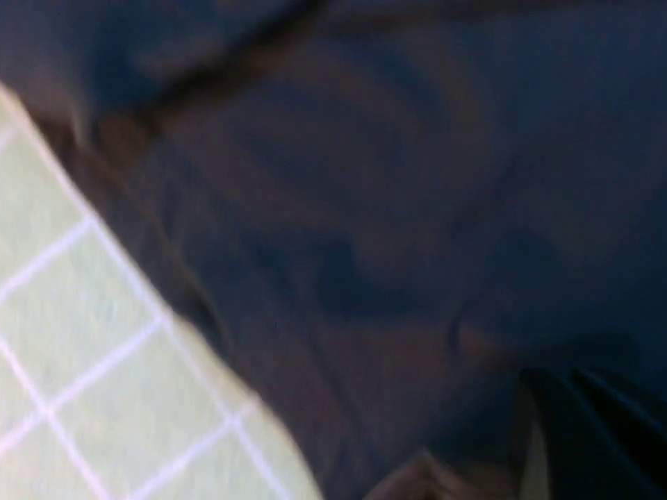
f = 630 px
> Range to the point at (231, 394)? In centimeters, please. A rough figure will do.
It's roughly 20 cm from the lens.
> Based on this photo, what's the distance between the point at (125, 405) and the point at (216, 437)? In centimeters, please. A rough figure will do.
It's about 3 cm.
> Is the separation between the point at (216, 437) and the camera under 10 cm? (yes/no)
No.
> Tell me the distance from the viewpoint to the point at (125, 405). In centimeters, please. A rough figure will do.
21 cm from the camera.
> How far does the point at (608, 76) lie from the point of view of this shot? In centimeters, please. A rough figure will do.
About 20 cm from the camera.
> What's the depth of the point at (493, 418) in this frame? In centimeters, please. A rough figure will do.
About 20 cm from the camera.
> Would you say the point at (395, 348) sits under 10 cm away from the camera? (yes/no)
No.
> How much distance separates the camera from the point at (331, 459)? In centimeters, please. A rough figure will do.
Somewhere near 20 cm.
